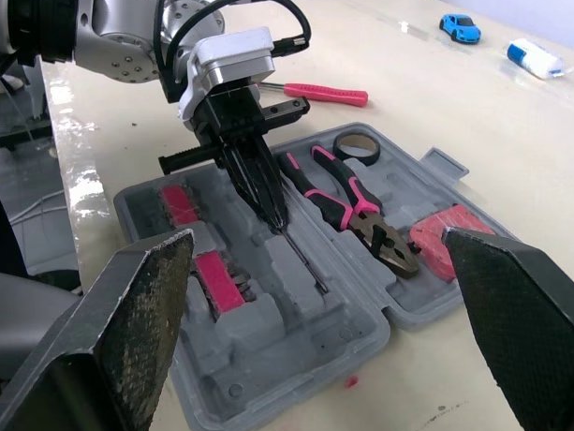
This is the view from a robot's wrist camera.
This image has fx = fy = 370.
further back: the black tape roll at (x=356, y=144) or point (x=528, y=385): black tape roll at (x=356, y=144)
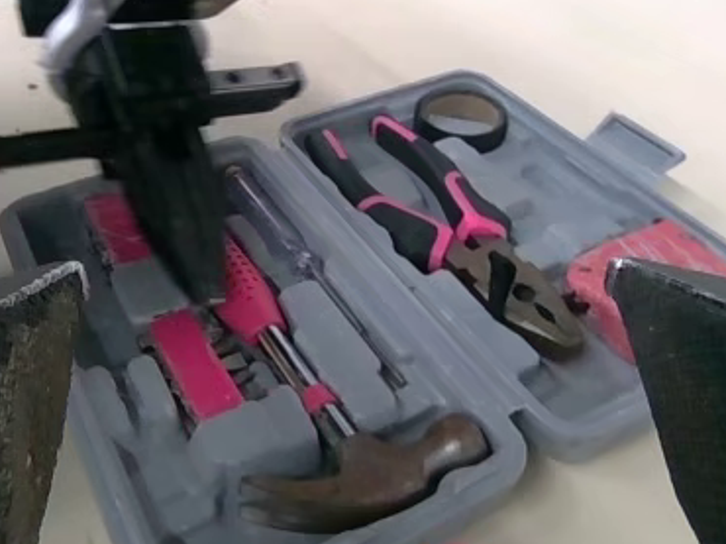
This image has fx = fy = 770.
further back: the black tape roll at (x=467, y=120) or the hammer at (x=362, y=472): black tape roll
